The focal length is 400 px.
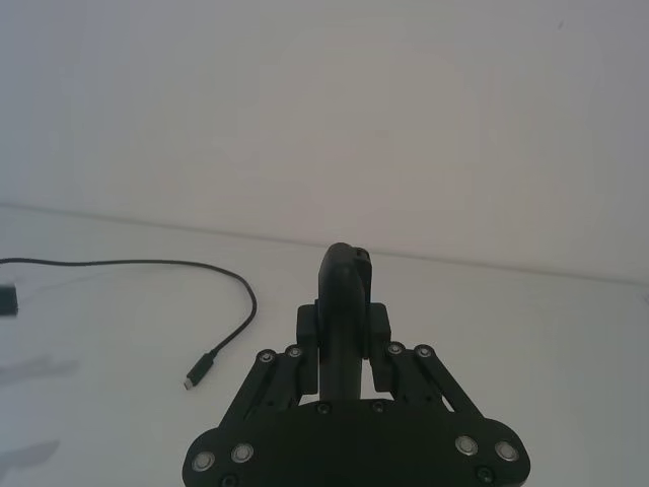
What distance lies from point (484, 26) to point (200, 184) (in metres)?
0.422

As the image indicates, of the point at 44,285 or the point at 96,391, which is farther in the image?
the point at 44,285

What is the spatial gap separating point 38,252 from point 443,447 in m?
0.579

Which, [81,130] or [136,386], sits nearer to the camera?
[136,386]

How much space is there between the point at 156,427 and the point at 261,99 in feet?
1.299

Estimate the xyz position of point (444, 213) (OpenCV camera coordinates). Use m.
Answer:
(0.158, -0.040, 0.532)

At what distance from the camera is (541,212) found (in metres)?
0.504

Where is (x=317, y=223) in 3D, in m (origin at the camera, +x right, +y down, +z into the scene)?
(-0.012, -0.029, 0.580)

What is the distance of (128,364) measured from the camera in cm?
33.5

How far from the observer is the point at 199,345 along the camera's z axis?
359 mm

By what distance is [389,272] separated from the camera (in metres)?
0.498

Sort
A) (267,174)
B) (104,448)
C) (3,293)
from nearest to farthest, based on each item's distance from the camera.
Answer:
(3,293)
(104,448)
(267,174)

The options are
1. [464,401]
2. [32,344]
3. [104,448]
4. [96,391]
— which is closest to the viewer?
[464,401]

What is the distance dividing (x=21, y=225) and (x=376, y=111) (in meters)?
0.541

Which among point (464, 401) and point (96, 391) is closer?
point (464, 401)

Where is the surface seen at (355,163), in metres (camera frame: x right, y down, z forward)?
(0.038, -0.105, 0.528)

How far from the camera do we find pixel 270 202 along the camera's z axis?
0.582 m

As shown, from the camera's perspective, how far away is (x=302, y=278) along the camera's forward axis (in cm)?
47.1

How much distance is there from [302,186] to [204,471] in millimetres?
483

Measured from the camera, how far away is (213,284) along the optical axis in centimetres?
45.4

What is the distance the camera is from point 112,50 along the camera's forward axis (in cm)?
52.7

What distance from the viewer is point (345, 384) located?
0.517 feet

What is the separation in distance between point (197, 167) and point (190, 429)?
39.9 cm
